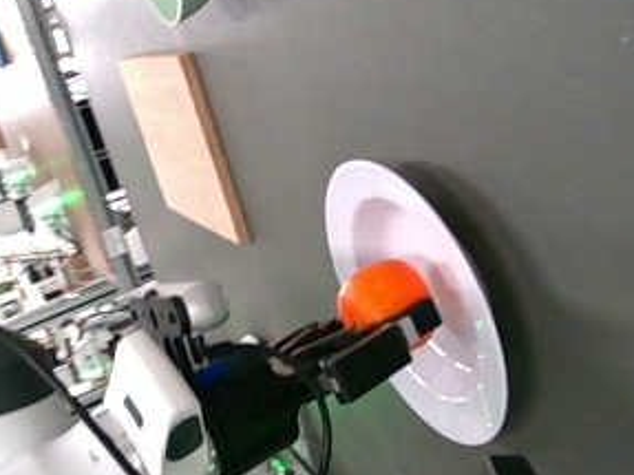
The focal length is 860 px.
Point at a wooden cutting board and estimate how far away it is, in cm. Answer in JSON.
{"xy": [168, 102], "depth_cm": 106.6}
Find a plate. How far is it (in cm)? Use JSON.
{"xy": [381, 217], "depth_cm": 64.0}
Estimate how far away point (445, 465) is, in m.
0.731
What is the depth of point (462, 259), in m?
0.522
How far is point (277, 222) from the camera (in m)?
0.894
